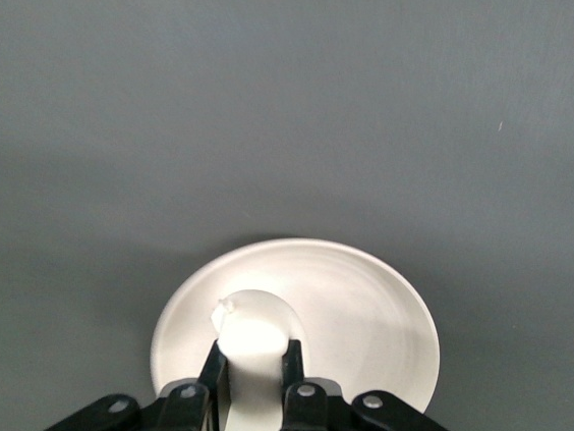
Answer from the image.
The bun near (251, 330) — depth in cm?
14.3 cm.

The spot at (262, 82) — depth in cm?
24.6 cm.

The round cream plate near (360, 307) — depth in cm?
28.2 cm.

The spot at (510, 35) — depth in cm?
24.1 cm.

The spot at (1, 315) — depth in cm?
28.6 cm.

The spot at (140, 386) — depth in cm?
30.5 cm.

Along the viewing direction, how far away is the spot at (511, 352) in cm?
That's 30.2 cm.

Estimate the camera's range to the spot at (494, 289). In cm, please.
I'd say 28.8 cm.

